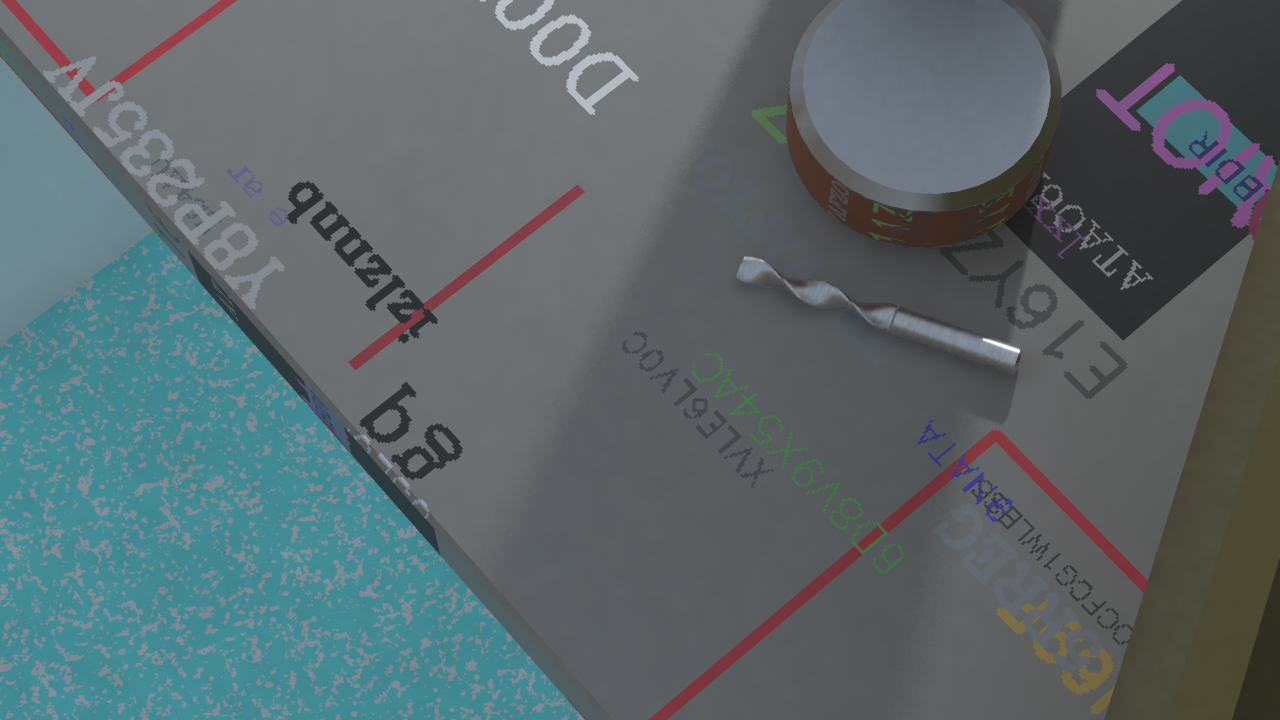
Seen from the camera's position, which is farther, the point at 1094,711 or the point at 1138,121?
the point at 1138,121

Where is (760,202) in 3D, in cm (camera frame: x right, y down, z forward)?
(3.8, -5.0, 89.3)

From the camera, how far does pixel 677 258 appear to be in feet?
2.906

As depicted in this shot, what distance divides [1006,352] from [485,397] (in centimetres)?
16.2

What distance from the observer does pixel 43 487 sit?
1.689 meters

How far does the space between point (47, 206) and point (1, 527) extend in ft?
0.650

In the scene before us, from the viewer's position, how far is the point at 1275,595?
2.750 feet

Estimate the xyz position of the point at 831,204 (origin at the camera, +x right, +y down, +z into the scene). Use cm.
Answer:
(6.0, -4.9, 87.9)

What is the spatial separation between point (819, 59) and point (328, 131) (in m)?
0.161

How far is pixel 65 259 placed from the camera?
5.584 ft

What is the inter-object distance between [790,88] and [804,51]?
0.013 metres

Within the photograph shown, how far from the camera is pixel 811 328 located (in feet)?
2.874

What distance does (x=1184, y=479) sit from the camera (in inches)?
32.71

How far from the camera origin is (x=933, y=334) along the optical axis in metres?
0.866

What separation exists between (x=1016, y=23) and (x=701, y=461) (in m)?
0.170

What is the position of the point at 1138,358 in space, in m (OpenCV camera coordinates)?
(0.155, 0.000, 0.871)

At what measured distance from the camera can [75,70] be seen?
913 mm

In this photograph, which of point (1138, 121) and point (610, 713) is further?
point (1138, 121)

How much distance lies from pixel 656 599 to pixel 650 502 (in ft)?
0.102

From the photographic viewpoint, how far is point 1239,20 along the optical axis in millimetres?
917
